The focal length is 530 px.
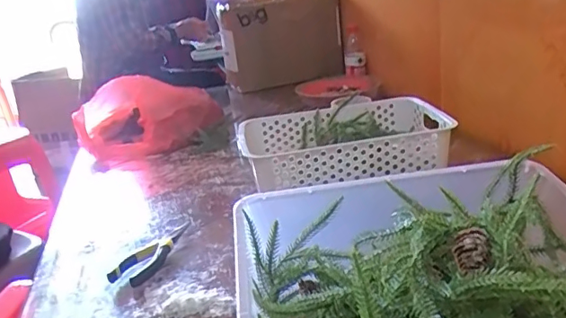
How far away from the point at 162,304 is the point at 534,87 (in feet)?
2.242

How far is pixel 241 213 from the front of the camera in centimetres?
47.2

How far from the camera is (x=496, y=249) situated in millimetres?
328

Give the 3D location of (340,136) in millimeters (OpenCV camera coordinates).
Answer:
(90, -36, 818)

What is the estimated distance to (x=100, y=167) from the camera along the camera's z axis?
49.38 inches

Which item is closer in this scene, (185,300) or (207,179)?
(185,300)

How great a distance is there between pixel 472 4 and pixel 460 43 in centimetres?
8.4

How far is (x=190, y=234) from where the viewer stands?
0.783 metres

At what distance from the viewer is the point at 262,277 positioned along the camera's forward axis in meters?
0.475

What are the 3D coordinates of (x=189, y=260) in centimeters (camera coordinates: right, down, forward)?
(-12.7, 13.7, 71.3)

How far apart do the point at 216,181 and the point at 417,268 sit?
0.683m

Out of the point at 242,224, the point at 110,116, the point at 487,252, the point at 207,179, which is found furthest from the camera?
the point at 110,116

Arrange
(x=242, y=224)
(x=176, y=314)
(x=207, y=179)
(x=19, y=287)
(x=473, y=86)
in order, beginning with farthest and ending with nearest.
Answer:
(x=473, y=86) → (x=207, y=179) → (x=19, y=287) → (x=176, y=314) → (x=242, y=224)

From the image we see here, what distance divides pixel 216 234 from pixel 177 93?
70.8 centimetres

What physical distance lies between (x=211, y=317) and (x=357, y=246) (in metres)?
0.236

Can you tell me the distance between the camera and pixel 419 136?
0.746 metres

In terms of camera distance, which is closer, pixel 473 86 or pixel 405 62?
pixel 473 86

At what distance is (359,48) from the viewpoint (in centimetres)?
162.6

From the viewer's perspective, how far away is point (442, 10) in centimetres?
110.4

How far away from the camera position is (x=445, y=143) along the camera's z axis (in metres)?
0.763

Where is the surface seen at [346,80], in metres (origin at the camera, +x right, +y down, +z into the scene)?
(0.201, -0.249, 1.663)

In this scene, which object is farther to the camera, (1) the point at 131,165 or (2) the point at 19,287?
(1) the point at 131,165

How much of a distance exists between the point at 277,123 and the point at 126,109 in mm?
610
